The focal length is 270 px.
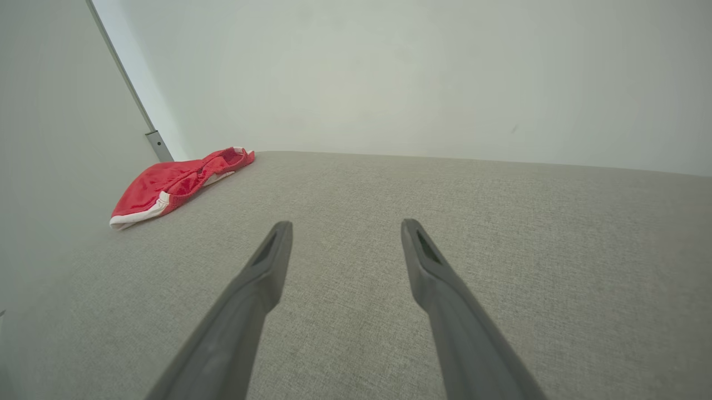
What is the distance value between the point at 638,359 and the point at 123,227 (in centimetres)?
56.4

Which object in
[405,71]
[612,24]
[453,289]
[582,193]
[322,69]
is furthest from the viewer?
[322,69]

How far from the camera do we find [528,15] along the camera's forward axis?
1.292ft

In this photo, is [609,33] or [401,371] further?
[609,33]

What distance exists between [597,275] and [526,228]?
0.061 m

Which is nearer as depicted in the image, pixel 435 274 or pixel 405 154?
pixel 435 274

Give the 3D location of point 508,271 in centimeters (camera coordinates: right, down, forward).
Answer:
(11.1, 3.7, 19.6)

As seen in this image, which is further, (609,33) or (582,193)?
(609,33)

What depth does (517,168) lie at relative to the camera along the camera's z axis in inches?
13.15

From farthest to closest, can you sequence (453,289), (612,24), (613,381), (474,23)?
1. (474,23)
2. (612,24)
3. (613,381)
4. (453,289)

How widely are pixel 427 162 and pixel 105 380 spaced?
0.414 m

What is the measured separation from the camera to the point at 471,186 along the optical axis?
303mm

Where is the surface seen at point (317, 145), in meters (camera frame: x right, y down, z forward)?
(-0.106, -0.201, 0.726)

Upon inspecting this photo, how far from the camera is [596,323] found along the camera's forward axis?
6.07 inches

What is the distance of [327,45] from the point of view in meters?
0.574

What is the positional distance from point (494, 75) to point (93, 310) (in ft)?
2.108

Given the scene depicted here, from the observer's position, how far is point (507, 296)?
0.589 ft

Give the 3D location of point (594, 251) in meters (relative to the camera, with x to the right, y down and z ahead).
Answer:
(0.178, 0.023, 0.196)

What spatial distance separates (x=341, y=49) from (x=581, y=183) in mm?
507

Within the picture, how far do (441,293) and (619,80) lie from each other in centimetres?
52.6

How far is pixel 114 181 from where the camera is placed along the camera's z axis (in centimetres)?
90.3

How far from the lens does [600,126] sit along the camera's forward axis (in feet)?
1.374

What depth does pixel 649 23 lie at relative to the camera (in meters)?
0.332
